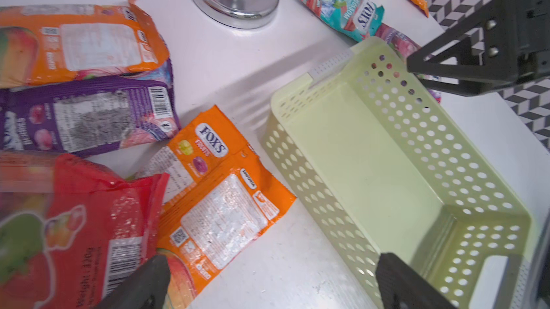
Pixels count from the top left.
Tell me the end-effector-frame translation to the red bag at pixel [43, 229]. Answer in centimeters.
In the gripper's frame, the offset from the fingertips to the red bag at pixel [43, 229] is 14.9 cm left, 3.4 cm down and 4.4 cm forward.
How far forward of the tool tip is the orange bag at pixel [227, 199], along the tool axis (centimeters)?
The orange bag at pixel [227, 199] is 10.4 cm ahead.
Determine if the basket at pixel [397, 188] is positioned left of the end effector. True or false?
False.
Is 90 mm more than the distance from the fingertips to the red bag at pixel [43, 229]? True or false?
False.
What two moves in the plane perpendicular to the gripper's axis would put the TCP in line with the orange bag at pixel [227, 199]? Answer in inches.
In the tool frame, pointing the fingers straight at the orange bag at pixel [227, 199] calls for a shift of 1.3 in left and 2.5 in down.
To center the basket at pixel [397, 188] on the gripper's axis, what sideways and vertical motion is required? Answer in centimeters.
To center the basket at pixel [397, 188] on the tool axis, the gripper moves 19.1 cm right and 11.5 cm down.
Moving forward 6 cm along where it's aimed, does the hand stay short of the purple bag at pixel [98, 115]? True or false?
True.
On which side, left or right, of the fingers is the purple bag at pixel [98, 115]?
That's left.
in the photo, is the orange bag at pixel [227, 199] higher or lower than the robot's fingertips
In the photo, the orange bag at pixel [227, 199] appears higher than the robot's fingertips.
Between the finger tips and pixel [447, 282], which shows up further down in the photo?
Pixel [447, 282] is further down in the photo.
